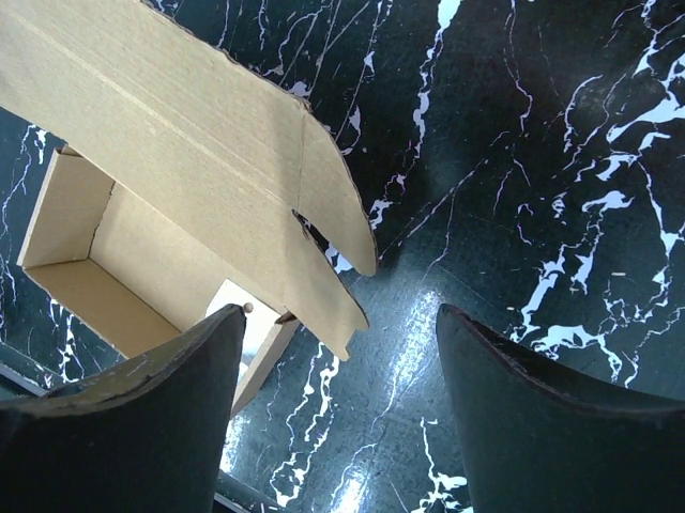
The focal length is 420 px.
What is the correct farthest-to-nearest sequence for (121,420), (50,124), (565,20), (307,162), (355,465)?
1. (355,465)
2. (50,124)
3. (565,20)
4. (307,162)
5. (121,420)

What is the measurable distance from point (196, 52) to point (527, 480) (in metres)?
0.133

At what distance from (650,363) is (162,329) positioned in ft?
1.024

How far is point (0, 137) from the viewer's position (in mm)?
337

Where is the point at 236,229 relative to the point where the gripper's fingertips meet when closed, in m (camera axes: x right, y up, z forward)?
(-0.049, 0.034, 0.041)

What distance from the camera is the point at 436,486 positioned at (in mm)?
277

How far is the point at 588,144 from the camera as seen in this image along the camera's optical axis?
21.9cm

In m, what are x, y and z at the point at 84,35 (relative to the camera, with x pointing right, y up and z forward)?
(-0.097, 0.084, 0.153)

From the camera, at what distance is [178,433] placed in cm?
8.7

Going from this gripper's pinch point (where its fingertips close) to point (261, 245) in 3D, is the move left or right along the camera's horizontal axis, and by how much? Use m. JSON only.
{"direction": "left", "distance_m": 0.036}

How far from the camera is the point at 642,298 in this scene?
0.223 meters

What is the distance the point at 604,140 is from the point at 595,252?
0.194 feet

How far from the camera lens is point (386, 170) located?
0.825ft

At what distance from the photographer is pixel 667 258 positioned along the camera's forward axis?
0.711 feet

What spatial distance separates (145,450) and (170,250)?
25.4cm

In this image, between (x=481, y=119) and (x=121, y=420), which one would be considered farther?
(x=481, y=119)

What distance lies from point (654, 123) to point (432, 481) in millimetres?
247

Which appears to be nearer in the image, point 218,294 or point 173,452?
point 173,452

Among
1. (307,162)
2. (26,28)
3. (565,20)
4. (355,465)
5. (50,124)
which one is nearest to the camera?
(307,162)

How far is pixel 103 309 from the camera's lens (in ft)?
0.961

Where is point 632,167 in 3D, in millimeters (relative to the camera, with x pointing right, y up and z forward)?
(148, 49, 215)

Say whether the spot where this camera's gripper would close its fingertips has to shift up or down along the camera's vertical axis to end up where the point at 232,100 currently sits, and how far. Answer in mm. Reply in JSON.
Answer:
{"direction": "up", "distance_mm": 67}

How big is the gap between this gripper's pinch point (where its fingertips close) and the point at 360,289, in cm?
12.1

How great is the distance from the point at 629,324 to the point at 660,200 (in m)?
0.068

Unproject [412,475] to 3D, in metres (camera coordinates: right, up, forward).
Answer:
(0.044, -0.144, 0.281)

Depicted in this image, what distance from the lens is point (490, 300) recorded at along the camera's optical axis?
0.247 m

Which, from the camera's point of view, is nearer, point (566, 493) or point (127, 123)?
point (566, 493)
